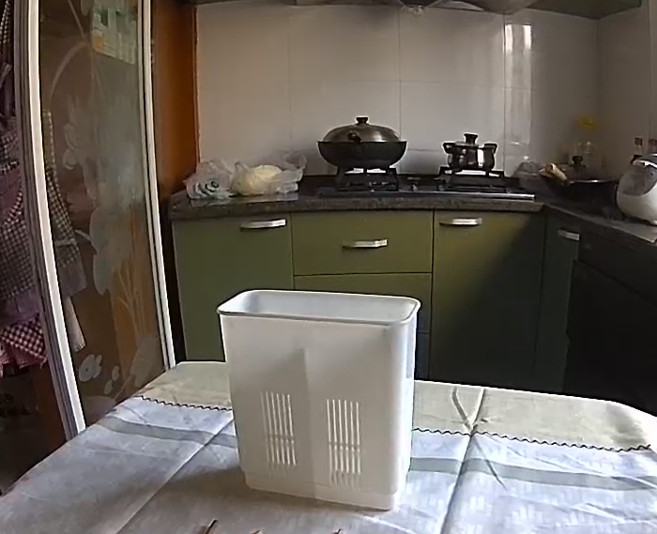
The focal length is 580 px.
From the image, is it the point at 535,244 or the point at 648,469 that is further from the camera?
the point at 535,244

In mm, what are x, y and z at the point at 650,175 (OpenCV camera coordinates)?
(921, -313, 1493)

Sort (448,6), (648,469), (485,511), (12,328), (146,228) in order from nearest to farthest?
(485,511), (648,469), (12,328), (146,228), (448,6)

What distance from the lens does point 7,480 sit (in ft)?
5.461

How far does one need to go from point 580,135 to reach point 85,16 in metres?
2.013

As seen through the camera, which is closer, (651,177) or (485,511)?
(485,511)

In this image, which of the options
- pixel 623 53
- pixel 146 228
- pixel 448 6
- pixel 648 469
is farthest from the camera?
pixel 448 6

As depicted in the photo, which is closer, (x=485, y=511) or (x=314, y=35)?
(x=485, y=511)

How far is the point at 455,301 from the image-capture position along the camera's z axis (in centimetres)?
197.7

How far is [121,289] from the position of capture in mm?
1492

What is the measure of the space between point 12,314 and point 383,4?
6.103ft

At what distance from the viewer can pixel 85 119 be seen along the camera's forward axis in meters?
1.263

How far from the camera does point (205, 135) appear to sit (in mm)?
2373

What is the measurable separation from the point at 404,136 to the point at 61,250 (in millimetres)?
1617

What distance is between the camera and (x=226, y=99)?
2.346 meters

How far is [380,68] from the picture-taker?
2333mm

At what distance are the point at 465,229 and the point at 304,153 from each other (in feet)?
2.646

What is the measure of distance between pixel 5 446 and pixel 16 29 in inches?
64.59

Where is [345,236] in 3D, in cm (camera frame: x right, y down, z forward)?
(5.7, -10.1, 192.5)

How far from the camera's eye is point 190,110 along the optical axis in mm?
2294

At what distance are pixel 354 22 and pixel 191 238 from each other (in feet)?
3.782

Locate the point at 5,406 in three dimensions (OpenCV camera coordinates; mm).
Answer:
(-1312, 497, 2028)

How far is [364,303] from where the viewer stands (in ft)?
1.463
